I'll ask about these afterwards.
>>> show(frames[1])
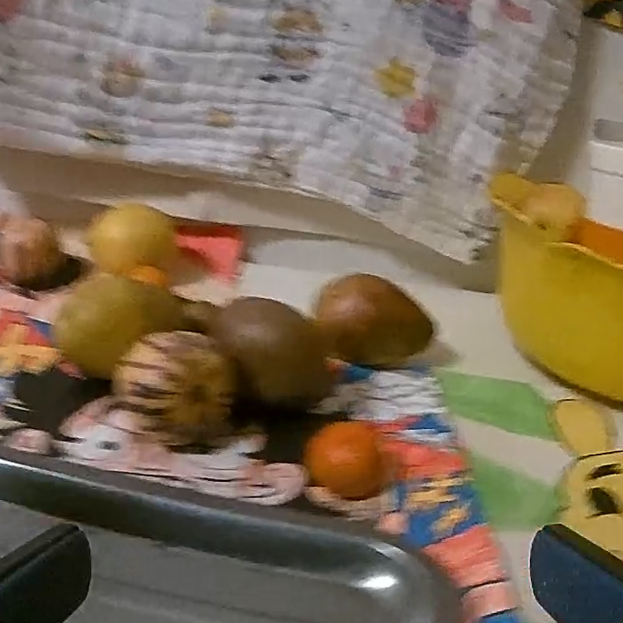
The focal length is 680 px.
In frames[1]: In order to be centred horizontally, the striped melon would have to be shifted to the right.
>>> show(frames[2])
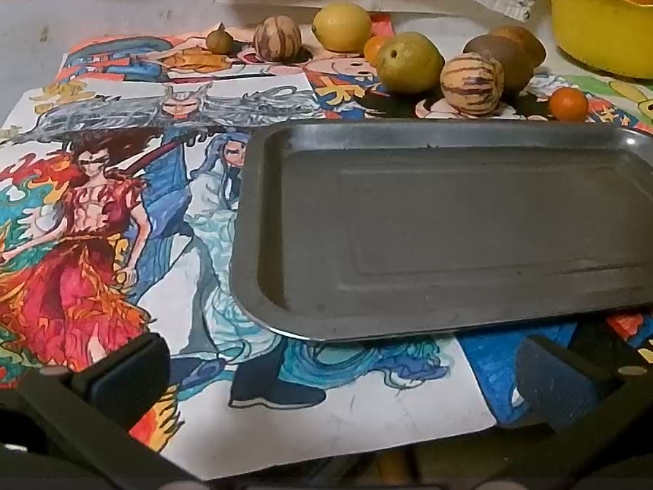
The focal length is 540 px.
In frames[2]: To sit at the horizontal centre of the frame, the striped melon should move left.
